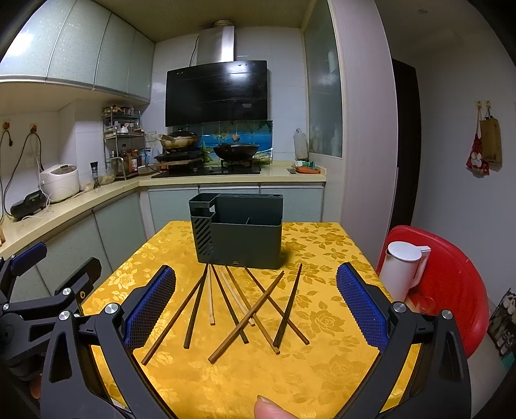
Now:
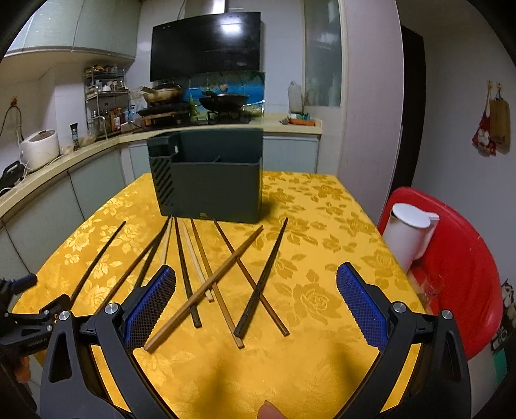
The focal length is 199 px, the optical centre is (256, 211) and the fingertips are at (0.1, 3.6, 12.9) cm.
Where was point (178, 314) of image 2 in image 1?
[231, 335]
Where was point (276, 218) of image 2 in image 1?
[293, 263]
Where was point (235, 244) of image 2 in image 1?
[265, 286]
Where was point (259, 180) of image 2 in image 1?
[280, 237]
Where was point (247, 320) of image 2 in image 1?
[280, 335]
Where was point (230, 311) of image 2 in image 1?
[267, 331]
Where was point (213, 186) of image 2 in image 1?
[245, 241]
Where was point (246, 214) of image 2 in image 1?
[270, 262]
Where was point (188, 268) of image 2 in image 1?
[232, 304]
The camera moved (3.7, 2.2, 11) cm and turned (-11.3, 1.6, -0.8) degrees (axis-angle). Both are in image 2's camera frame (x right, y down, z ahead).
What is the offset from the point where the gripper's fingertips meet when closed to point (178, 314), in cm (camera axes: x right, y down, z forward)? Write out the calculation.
In image 1: (231, 335)
Lens distortion: too large to triangulate
Estimated depth ≈ 18.9 cm
Right of the camera ≈ -8.7 cm
Down from the camera ≈ 11.5 cm
From the fingertips = (right, down, depth) - fingertips = (-8.7, 11.5, 18.9) - (0.1, 3.6, 12.9) = (-8.8, 7.9, 6.0) cm
If I closed now, would that point be between the fingertips? no
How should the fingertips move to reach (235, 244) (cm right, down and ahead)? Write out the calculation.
In image 1: (265, 286)
Lens distortion: small
With the camera's turn undone = (265, 286) rotated by (11.3, -1.6, 0.8) degrees = (258, 244)
Shift in x = 258 - 235 = 23 px
Pixels from centre = 258 - 256 = 2 px
Depth = (focal length · move right - pixels from centre · move ahead) / shift = (199 · 3.7 - 2 · 11) / 23 = (736.3 - 22) / 23 = 714.3 / 23 = 31.1 cm
Right of the camera = (x - centre x) · depth / focal length = (235 - 256) · 31.1 / 199 = -3.3 cm
Down from the camera = (y - centre y) · depth / focal length = (244 - 211) · 31.1 / 199 = 5.2 cm
From the fingertips = (right, down, depth) - fingertips = (-3.3, 5.2, 31.1) - (0.1, 3.6, 12.9) = (-3.4, 1.6, 18.2) cm
If I closed now, would that point be between the fingertips? no
